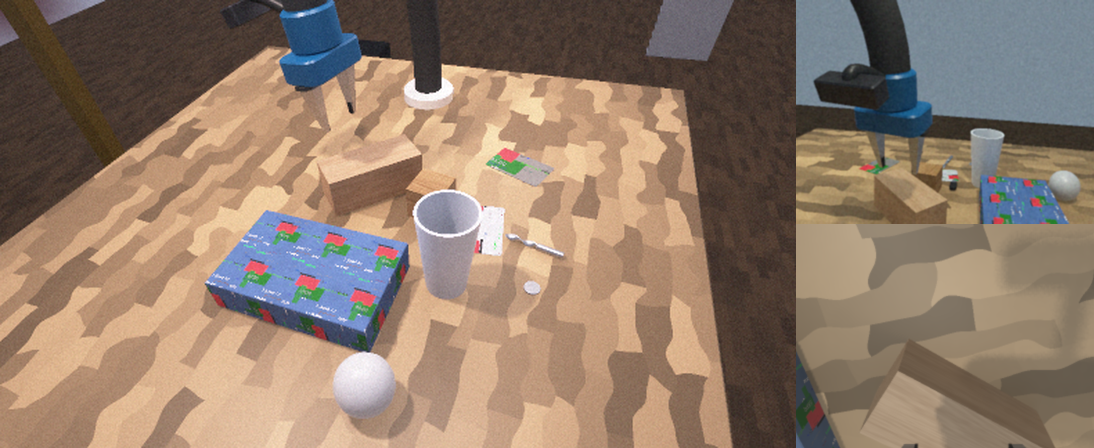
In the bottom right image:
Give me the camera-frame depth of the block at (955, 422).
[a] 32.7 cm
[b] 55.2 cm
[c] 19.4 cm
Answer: c
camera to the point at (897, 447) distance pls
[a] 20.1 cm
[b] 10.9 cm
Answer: a
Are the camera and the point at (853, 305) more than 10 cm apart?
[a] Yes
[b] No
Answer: a
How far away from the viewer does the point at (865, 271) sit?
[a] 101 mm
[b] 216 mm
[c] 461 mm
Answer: b
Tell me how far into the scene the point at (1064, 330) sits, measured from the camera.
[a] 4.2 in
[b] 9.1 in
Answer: b
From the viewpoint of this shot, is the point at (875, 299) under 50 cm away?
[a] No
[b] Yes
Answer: b
